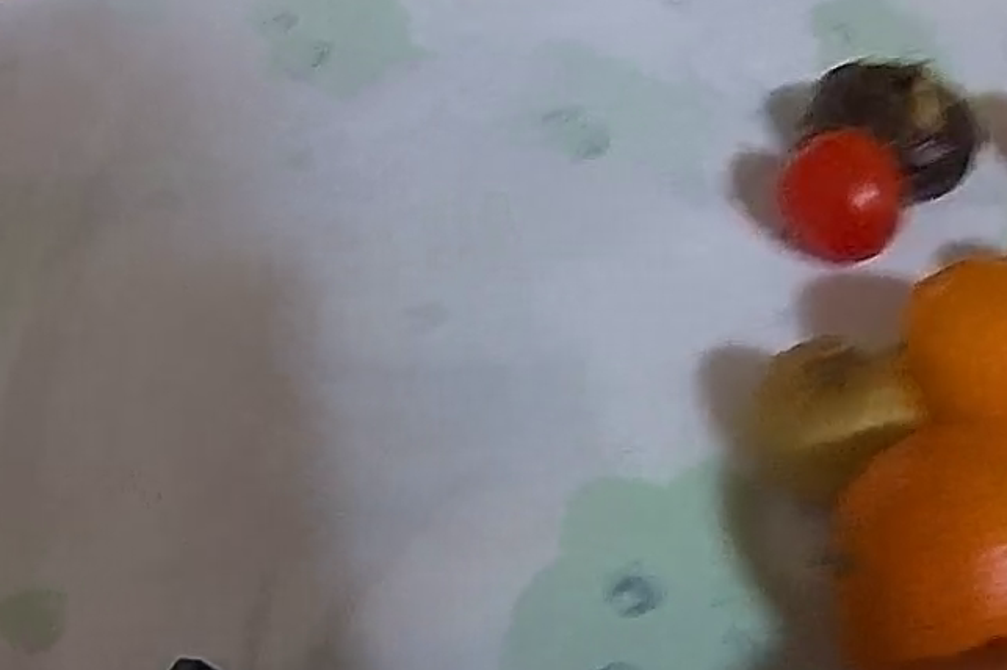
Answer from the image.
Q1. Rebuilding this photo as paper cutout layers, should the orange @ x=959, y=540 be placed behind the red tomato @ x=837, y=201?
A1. No

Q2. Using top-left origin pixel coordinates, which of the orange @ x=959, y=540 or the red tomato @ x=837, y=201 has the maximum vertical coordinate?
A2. The orange

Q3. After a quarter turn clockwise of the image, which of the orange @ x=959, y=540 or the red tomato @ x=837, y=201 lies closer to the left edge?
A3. The orange

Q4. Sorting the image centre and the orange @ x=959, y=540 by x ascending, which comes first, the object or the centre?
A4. The centre

